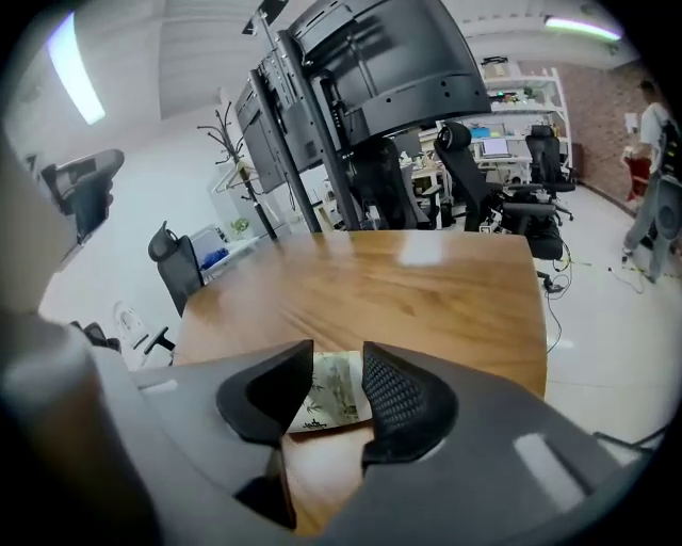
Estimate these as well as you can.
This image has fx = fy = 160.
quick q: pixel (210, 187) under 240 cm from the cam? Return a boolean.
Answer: true
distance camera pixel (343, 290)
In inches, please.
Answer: 10.1 in
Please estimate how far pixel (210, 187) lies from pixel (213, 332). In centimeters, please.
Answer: 197.0 cm
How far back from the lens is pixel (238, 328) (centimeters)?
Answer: 26.1 cm
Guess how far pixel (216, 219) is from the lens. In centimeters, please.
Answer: 164.3 cm
